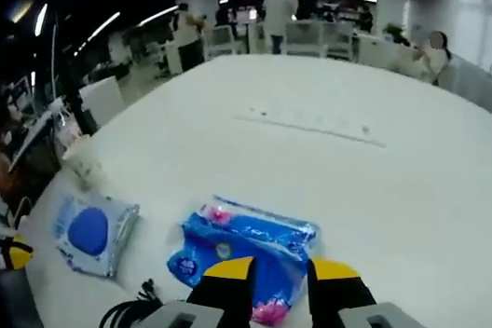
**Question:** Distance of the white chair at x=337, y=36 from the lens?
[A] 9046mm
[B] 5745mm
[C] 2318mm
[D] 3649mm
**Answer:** [C]

